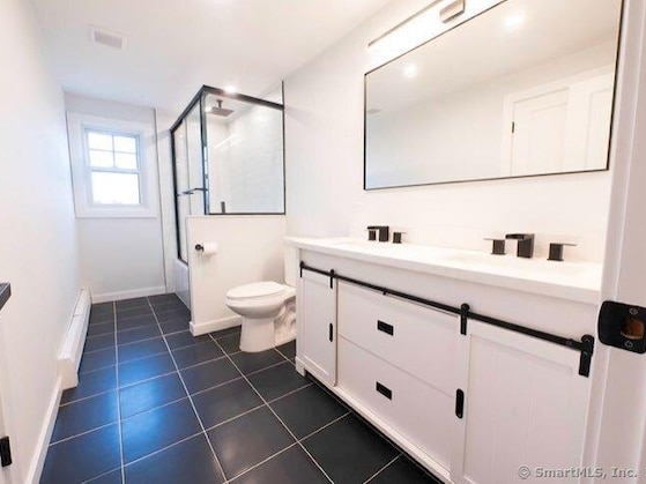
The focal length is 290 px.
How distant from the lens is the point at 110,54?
2.44m

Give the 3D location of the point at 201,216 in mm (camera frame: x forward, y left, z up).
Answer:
(2566, 1090, 227)

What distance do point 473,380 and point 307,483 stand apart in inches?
31.4

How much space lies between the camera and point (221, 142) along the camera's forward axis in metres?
3.21

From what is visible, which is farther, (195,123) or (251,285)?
(195,123)

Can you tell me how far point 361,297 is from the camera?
4.83 ft

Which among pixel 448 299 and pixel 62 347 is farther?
pixel 62 347

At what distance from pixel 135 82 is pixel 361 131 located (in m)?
2.50

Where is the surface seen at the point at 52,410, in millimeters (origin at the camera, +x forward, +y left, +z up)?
(1498, 1434, -894)

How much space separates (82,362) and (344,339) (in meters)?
2.02

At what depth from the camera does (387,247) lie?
5.59 feet

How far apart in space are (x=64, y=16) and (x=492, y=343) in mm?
3183

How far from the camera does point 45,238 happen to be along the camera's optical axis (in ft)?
5.74

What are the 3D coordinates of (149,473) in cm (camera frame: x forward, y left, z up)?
(123, 75, -100)

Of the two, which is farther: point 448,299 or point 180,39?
point 180,39

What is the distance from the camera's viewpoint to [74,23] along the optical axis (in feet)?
6.70

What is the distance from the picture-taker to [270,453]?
134 cm

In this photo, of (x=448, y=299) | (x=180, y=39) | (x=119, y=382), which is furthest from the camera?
(x=180, y=39)

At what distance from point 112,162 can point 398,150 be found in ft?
11.7

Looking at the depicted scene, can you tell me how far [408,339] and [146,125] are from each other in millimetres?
4035

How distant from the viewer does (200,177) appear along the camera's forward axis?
300cm

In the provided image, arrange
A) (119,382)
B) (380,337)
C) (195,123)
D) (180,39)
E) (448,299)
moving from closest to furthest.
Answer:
(448,299) < (380,337) < (119,382) < (180,39) < (195,123)

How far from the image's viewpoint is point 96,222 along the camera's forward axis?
11.2 feet
